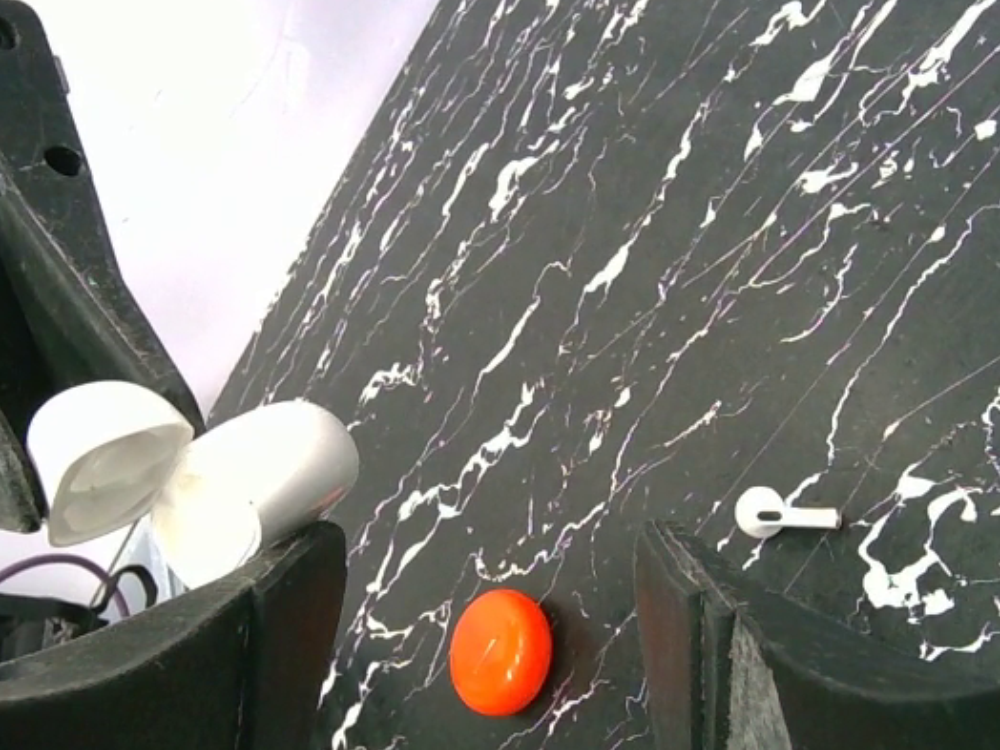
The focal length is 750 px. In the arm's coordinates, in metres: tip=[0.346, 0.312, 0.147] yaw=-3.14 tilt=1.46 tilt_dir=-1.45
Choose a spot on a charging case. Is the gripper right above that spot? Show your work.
Charging case: pixel (117, 458)
Spot straight below the gripper: (487, 532)
Offset right in the picture ≈ -0.011 m
Offset up in the picture ≈ -0.004 m
Picture right, in the arm's axes = (cos(yaw), sin(yaw)) = (cos(-3.14), sin(-3.14)) = (-1.000, -0.002)
Picture up, in the arm's axes = (-sin(yaw), cos(yaw)) = (0.002, -1.000)
Move = offset right × picture right + offset up × picture up = -0.011 × (-1.000, -0.002) + (-0.004) × (0.002, -1.000) = (0.011, 0.004) m
New position = tip + move = (0.346, 0.312) + (0.011, 0.004) = (0.357, 0.316) m
Length of the move = √(0.011² + 0.004²) = 0.012 m
Lined up (within 0.02 m)? 0.012 < 0.02, so yes
